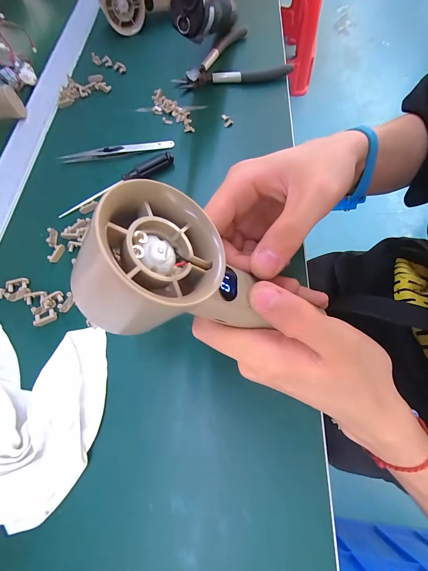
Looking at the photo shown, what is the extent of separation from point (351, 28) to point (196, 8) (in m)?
2.11

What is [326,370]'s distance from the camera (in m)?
0.13

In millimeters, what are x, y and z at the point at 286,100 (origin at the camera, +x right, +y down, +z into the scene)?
(91, -233, 317)

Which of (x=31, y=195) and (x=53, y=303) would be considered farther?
(x=31, y=195)

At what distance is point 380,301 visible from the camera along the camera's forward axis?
0.888ft

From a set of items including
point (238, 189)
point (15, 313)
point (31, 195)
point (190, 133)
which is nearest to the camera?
point (238, 189)

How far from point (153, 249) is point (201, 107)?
293 millimetres

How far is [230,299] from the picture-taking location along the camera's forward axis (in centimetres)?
13.4

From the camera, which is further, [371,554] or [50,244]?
[371,554]

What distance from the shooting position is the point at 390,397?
5.88 inches

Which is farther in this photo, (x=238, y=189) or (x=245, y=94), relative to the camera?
(x=245, y=94)

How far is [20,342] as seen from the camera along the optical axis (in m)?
0.21

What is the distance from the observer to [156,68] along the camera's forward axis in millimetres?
344

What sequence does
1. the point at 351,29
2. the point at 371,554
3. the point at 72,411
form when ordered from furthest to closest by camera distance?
1. the point at 351,29
2. the point at 371,554
3. the point at 72,411

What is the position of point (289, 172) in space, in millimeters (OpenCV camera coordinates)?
(45, -68, 150)

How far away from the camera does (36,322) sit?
212mm

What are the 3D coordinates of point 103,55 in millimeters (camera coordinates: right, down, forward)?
(-154, -321, 351)

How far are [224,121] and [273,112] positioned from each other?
6.8 centimetres

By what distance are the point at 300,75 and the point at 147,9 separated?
4.103ft

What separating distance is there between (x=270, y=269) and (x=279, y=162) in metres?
0.07

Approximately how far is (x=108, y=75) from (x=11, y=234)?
0.852ft

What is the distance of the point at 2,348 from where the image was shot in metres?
0.21

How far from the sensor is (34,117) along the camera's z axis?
31.6cm
